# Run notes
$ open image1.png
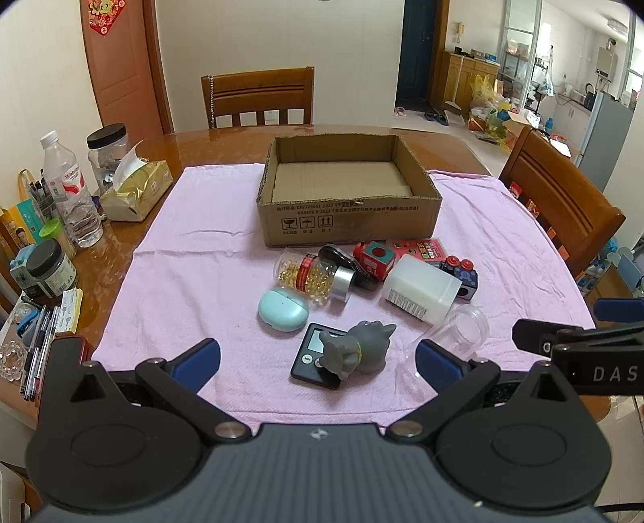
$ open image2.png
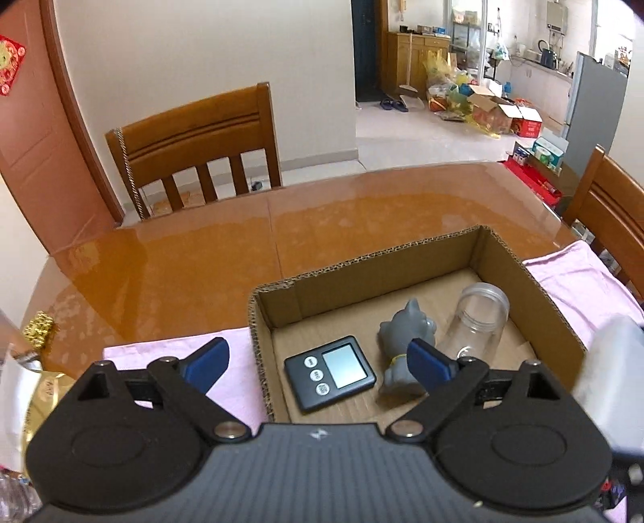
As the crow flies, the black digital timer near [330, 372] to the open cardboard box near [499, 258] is 20.5 centimetres.
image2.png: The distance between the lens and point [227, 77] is 145.9 centimetres.
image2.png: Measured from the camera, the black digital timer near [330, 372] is 24.6 centimetres away.
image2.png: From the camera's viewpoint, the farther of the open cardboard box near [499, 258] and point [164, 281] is point [164, 281].
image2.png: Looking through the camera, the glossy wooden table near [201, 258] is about 38.5 centimetres away.
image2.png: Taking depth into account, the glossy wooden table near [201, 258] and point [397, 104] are 331.3 centimetres apart.
